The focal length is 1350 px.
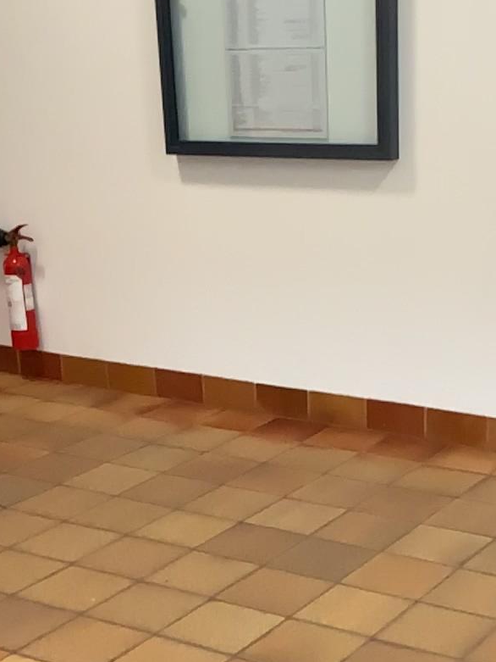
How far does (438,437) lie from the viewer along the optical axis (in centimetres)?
476

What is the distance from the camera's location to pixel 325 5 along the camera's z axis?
472 centimetres

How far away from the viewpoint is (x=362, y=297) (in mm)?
4899

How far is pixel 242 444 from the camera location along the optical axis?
4.78 m

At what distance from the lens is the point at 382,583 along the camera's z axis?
364cm

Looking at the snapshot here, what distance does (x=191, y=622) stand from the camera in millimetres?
3459

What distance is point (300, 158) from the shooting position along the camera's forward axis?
193 inches

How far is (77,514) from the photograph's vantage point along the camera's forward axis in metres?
4.22
